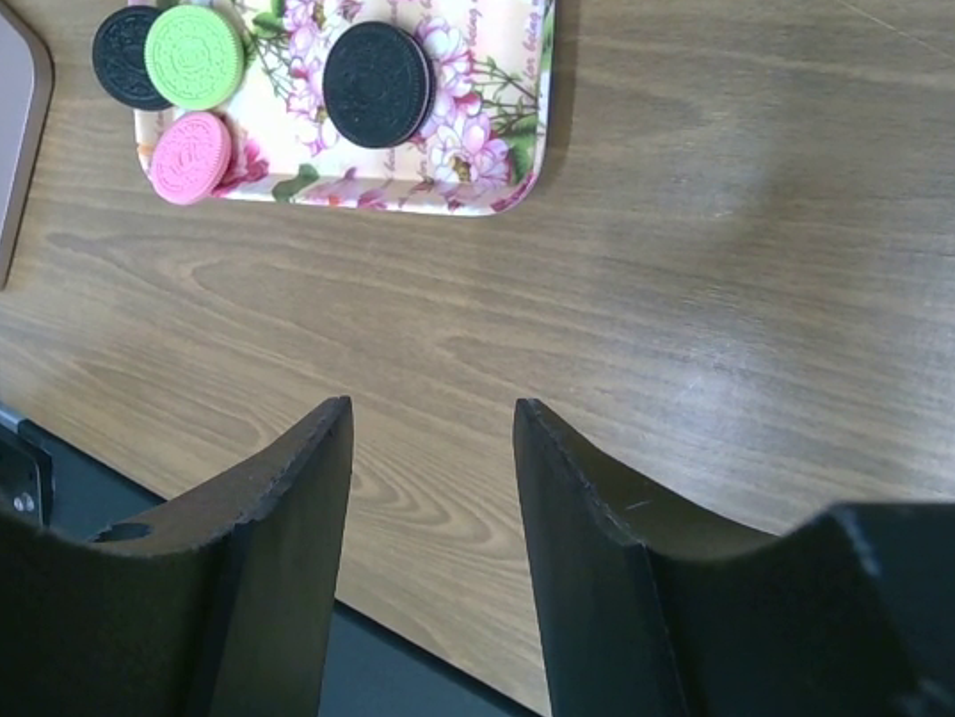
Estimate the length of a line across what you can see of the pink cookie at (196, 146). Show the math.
Actual size ≈ 4.4 cm
Edges: (169, 201), (212, 116)
Apparent size = sqrt((212 - 169)^2 + (201 - 116)^2) = 95 px
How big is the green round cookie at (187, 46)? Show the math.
Actual size ≈ 4.4 cm
Edges: (169, 9), (216, 103)
Apparent size = sqrt((216 - 169)^2 + (103 - 9)^2) = 105 px
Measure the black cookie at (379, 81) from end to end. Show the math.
Actual size ≈ 4.5 cm
Edges: (379, 24), (379, 148)
Apparent size = 148 - 24 = 124 px
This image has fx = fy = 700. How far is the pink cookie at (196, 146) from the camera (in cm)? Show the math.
Distance = focal length * actual size / apparent size = 700 * 4.4 / 95 = 32.4 cm
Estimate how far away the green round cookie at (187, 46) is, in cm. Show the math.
Distance = focal length * actual size / apparent size = 700 * 4.4 / 105 = 29.3 cm
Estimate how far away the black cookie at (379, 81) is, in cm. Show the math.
Distance = focal length * actual size / apparent size = 700 * 4.5 / 124 = 25.4 cm
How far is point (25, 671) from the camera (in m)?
0.040
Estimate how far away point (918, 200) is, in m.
0.189
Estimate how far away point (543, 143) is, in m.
0.228
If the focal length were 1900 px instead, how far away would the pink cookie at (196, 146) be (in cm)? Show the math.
Distance = focal length * actual size / apparent size = 1900 * 4.4 / 95 = 88.0 cm
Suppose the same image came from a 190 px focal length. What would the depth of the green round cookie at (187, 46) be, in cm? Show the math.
Distance = focal length * actual size / apparent size = 190 * 4.4 / 105 = 8.0 cm
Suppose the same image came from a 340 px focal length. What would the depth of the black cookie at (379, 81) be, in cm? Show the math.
Distance = focal length * actual size / apparent size = 340 * 4.5 / 124 = 12.3 cm
